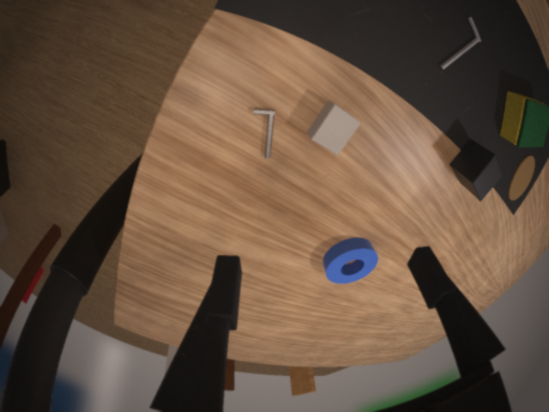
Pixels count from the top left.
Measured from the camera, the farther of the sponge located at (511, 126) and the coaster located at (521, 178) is the coaster.
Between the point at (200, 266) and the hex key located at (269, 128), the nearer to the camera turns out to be the hex key located at (269, 128).
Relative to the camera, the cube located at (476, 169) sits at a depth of 16.7 cm.
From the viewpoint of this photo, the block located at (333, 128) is 16.1 cm away.
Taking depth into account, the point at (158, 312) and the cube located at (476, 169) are 52.7 cm apart.
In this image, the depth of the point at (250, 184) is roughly 20.8 cm.
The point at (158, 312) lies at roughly 35.3 cm from the camera.
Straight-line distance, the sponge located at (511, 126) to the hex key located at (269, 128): 29.7 cm.
